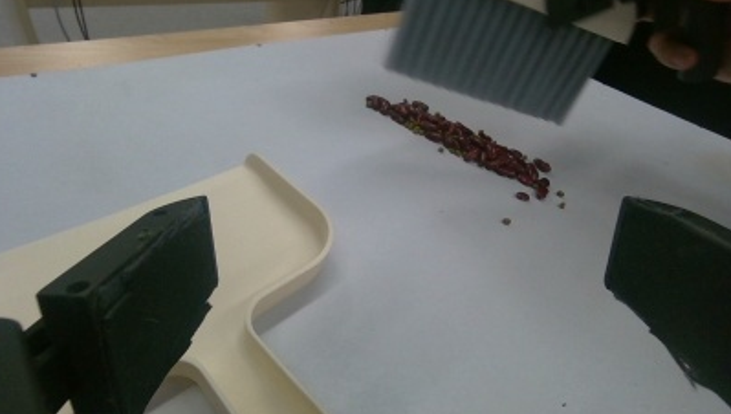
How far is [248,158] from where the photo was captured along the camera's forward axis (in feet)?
0.860

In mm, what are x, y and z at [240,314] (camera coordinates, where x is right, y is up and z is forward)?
(-59, -50, 188)

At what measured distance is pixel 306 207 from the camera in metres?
0.234

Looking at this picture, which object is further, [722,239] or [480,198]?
[480,198]

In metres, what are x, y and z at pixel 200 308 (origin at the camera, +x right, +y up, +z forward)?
(-0.034, -0.021, 0.082)

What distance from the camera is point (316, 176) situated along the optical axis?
27.9cm

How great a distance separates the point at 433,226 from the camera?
0.263 m

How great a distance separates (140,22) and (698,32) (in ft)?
5.115

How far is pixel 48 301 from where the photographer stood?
5.5 centimetres

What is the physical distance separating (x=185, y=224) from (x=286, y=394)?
4.39 inches

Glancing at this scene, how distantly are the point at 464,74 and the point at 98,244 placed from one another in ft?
0.801

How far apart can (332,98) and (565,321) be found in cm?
26.3

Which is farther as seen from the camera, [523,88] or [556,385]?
[523,88]

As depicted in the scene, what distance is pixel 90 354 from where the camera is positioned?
5.6cm

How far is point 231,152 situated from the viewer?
28.0 centimetres

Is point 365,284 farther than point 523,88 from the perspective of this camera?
No

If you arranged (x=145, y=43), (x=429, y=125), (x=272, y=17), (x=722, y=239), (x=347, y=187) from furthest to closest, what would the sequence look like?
(x=272, y=17) → (x=145, y=43) → (x=429, y=125) → (x=347, y=187) → (x=722, y=239)

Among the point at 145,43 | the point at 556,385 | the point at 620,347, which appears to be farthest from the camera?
the point at 145,43

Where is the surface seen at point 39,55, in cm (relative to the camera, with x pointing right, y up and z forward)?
(-29.0, 13.4, 35.1)

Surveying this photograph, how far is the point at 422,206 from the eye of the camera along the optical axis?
0.910ft

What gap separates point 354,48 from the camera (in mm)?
475

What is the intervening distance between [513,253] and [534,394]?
0.093m

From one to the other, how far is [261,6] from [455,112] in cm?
149.6
